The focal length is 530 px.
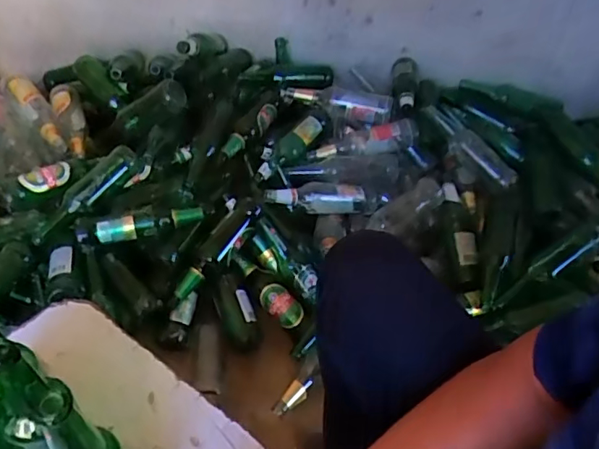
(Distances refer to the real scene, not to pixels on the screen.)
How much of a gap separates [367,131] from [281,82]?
0.24m

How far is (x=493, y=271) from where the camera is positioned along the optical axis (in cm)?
102.5

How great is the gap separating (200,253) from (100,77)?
0.51 metres

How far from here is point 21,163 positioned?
109.5cm

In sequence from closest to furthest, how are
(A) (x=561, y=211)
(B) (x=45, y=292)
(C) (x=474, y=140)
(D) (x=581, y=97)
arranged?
(B) (x=45, y=292) → (A) (x=561, y=211) → (C) (x=474, y=140) → (D) (x=581, y=97)

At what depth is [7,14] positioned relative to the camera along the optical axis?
1313mm

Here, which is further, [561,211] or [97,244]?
[561,211]

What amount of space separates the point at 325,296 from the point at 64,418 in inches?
11.79

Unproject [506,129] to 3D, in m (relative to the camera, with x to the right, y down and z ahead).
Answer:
(0.503, -0.232, 1.292)

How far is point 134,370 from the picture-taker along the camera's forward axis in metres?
0.71

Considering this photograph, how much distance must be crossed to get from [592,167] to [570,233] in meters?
0.21

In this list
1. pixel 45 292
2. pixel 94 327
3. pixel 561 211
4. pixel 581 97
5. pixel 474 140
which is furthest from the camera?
pixel 581 97

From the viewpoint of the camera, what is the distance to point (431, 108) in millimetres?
1235

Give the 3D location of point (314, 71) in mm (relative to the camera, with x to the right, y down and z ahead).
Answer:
(38, -397, 1377)

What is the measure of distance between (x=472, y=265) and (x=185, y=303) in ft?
1.89

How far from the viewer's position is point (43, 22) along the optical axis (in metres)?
1.30

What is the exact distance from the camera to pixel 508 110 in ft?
4.47

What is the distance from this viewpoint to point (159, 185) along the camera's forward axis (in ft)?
3.64

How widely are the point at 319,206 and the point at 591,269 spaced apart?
23.51 inches

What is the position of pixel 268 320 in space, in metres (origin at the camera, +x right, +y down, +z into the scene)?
(-0.061, 0.187, 1.034)

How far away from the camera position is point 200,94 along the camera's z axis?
1195mm

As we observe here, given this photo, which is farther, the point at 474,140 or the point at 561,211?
the point at 474,140

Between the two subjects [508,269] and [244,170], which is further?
[244,170]
